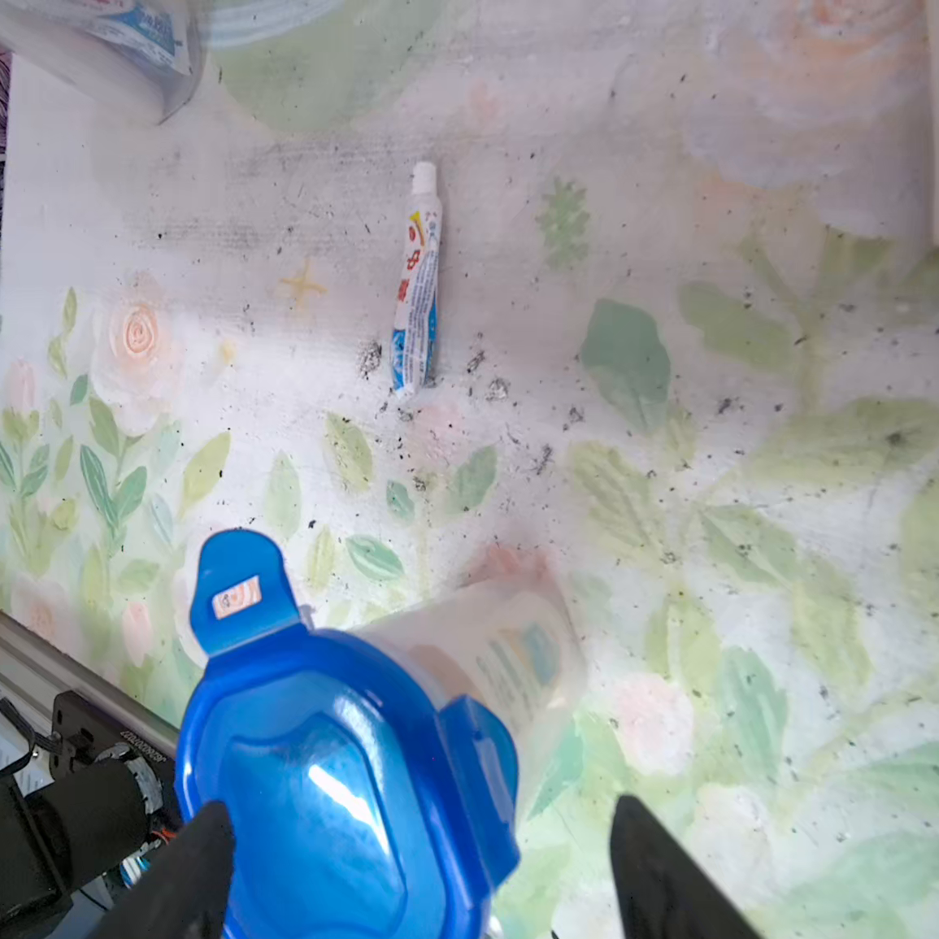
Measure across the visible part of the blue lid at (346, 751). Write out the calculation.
Physical size ≈ 9.0 cm
Opposite edges: (178, 753), (514, 750)
Size in the image = √((514 − 178)² + (753 − 750)²) = 336 px
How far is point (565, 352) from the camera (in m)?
0.23
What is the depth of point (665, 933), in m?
0.07
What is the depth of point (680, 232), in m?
0.21
